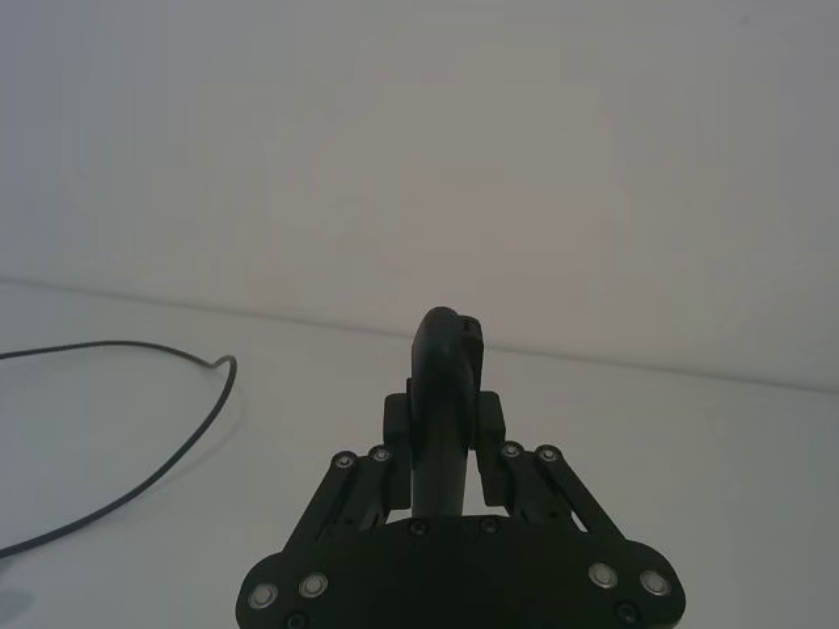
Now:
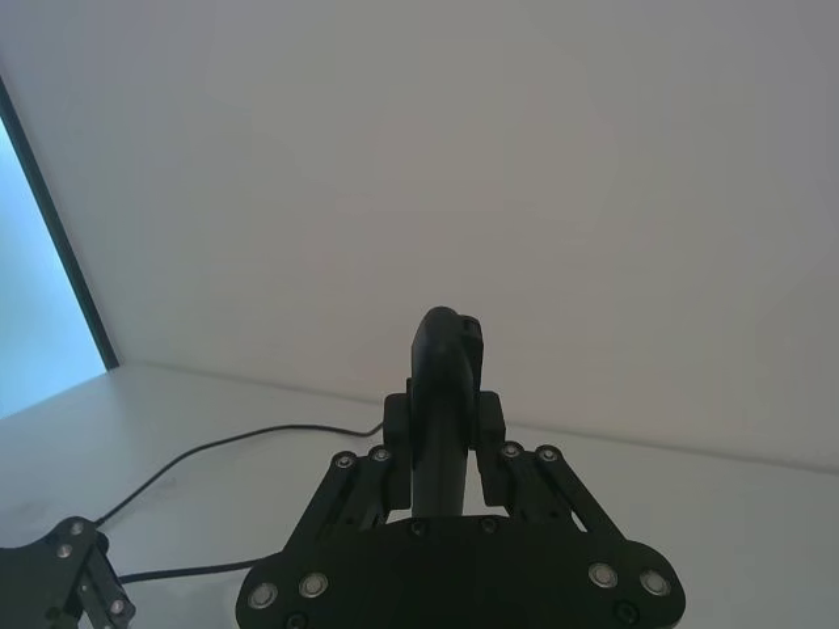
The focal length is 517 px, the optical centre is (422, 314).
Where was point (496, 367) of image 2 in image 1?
[360, 273]
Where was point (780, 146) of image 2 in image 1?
[633, 74]
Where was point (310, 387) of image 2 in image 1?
[150, 293]
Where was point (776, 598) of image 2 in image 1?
[596, 453]
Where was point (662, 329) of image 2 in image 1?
[519, 239]
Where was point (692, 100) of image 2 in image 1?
[568, 18]
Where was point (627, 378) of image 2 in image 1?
[483, 285]
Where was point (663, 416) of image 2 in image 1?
[512, 322]
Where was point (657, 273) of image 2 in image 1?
[520, 184]
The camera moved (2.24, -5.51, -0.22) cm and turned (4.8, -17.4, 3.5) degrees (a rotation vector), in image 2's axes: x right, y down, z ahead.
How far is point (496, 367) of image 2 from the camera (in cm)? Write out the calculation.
In image 1: (360, 273)
Lens distortion: small
Without the rotation = (360, 273) rotated by (-4.8, 17.4, -3.5) degrees = (517, 316)
Shift in y = 316 - 367 = -51 px
Pixels from centre = 316 - 314 = 2 px
Depth = (focal length * move down - pixels from centre * move ahead) / shift = (517 * (-5.51) - 2 * (-0.22)) / (-51) = (-2848.67 - (-0.44)) / (-51) = -2848.23 / (-51) = 55.8 cm
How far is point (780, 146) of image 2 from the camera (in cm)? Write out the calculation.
In image 1: (633, 74)
Lens distortion: small
Without the rotation = (633, 74) rotated by (-4.8, 17.4, -3.5) degrees = (818, 66)
Shift in y = 66 - 146 = -80 px
Pixels from centre = 66 - 314 = -248 px
Depth = (focal length * move down - pixels from centre * move ahead) / shift = (517 * (-5.51) - (-248) * (-0.22)) / (-80) = (-2848.67 - 54.56) / (-80) = -2903.23 / (-80) = 36.3 cm
